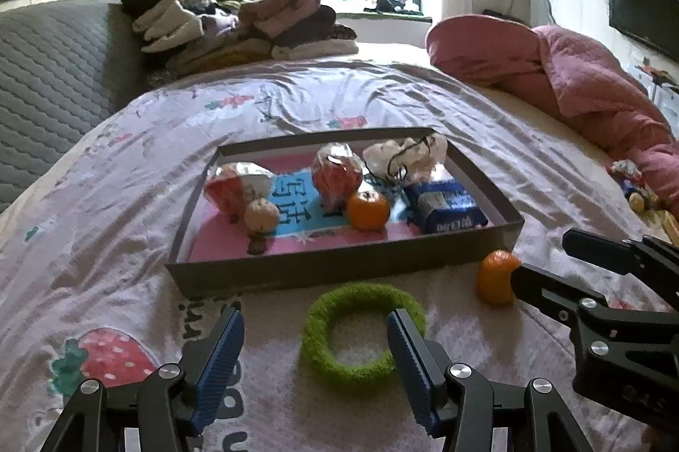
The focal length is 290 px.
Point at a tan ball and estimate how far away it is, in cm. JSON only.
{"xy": [261, 215], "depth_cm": 25.0}
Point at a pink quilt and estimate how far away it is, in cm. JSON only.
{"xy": [518, 51], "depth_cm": 57.9}
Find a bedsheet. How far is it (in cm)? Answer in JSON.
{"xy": [69, 290], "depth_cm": 21.9}
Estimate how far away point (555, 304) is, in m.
0.092
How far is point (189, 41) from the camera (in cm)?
96.8
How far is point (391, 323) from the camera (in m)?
0.114
